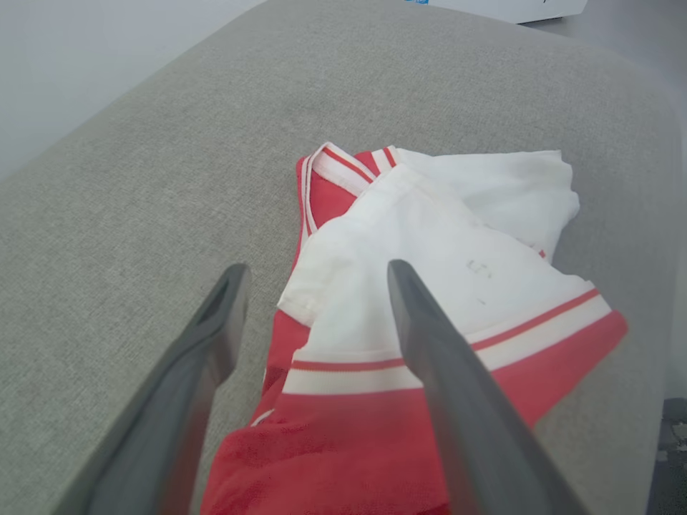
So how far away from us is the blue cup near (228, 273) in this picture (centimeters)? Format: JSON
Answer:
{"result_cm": null}
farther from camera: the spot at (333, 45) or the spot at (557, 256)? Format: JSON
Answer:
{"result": "spot at (333, 45)"}
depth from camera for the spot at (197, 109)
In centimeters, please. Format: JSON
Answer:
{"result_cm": 30.1}
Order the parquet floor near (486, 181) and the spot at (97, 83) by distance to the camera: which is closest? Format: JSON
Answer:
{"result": null}
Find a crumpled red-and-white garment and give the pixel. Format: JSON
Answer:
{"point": [438, 236]}
